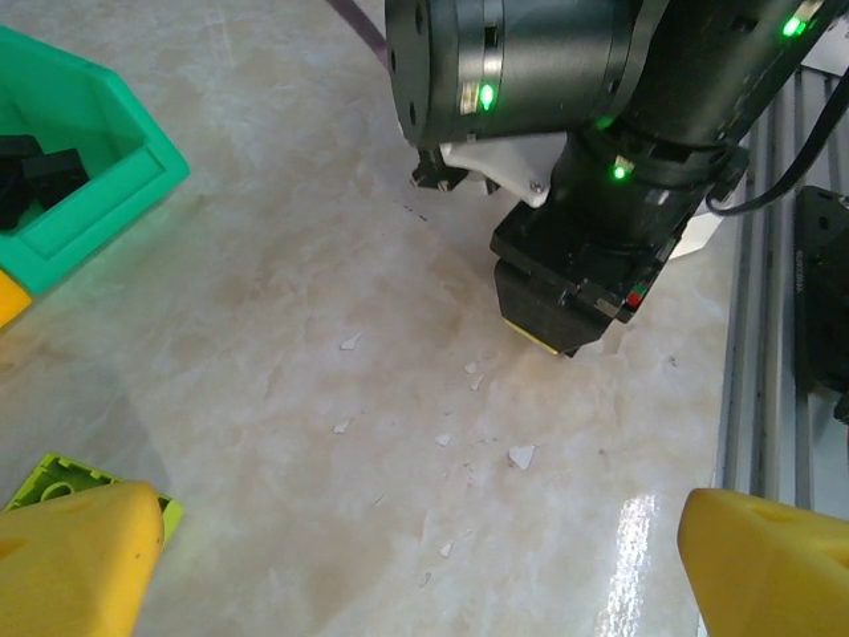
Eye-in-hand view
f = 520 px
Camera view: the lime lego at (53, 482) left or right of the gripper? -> Left.
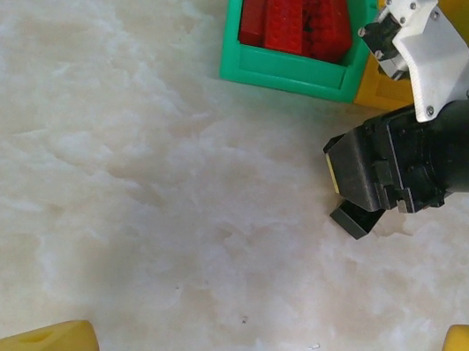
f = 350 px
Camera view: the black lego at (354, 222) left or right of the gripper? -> Right.
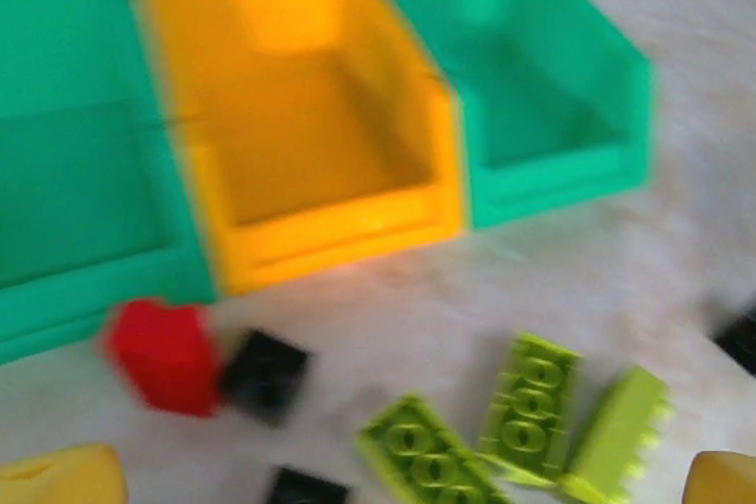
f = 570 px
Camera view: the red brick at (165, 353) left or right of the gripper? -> Left.
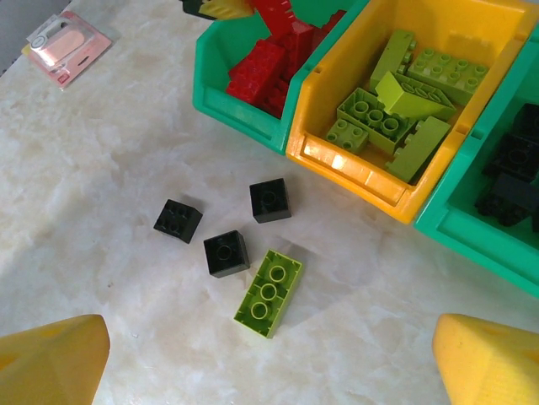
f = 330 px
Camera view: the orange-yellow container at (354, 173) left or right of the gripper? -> Right.
